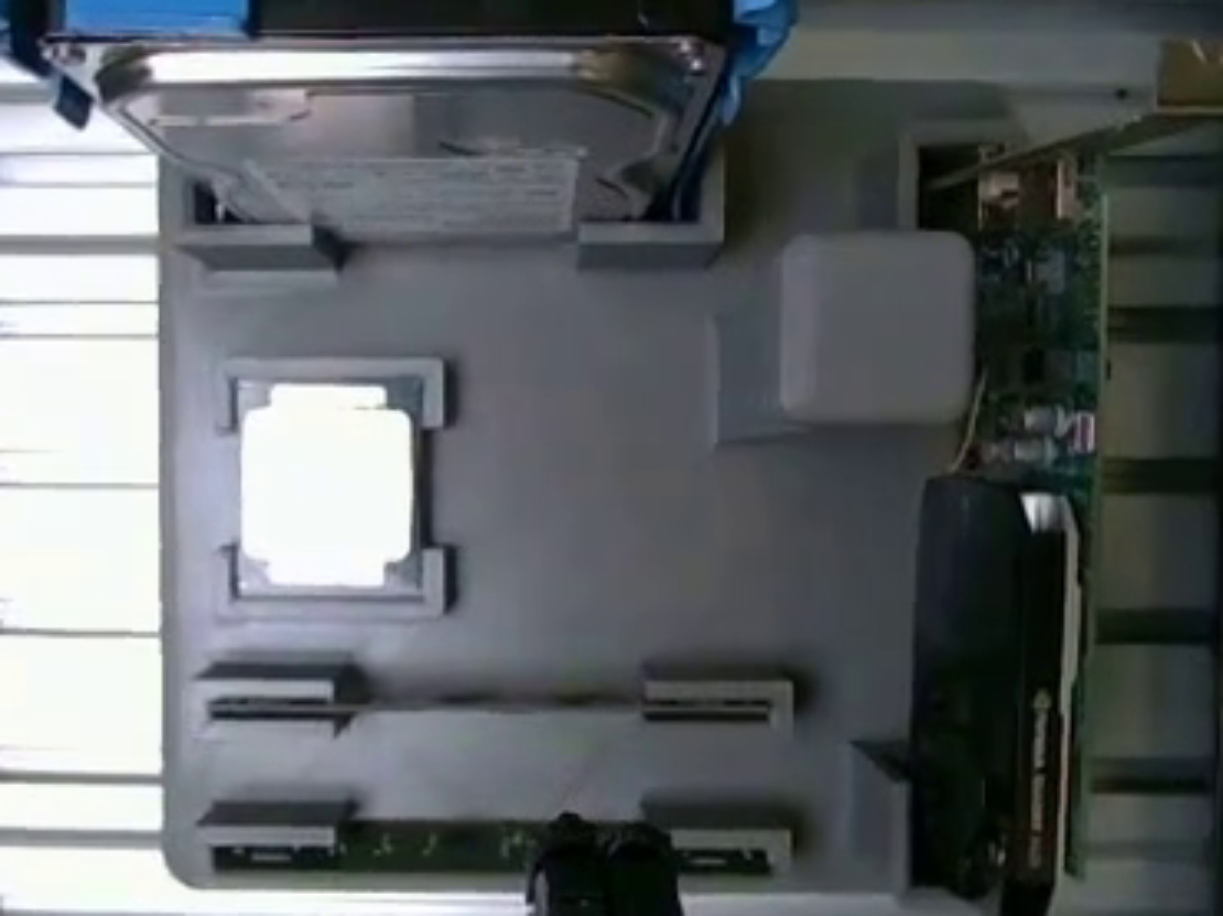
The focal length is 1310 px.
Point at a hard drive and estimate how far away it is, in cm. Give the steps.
Location: (352, 74)
Edge pixels: (17, 62), (761, 67)
Size in the image = sqrt((761 - 17)**2 + (67 - 62)**2) = 744 px
Actual size ~ 11.3 cm
Depth = focal length * actual size / size in the image = 1310 * 11.3 / 744 = 19.9 cm
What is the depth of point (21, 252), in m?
0.344
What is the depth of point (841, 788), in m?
0.330
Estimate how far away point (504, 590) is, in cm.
33.3
